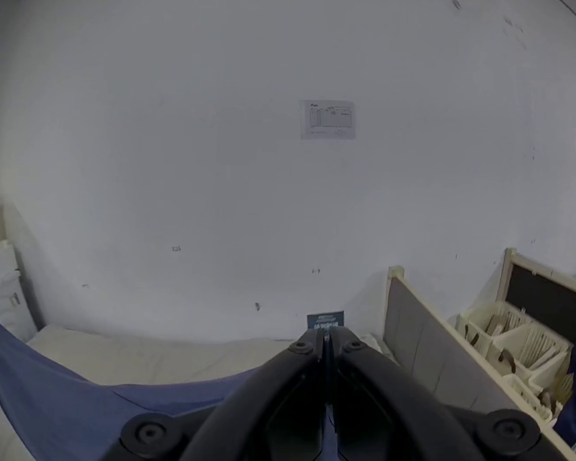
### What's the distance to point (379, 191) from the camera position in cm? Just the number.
105

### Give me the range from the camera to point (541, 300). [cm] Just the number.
80

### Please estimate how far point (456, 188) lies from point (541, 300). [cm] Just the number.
80

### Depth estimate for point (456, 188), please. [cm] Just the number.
105

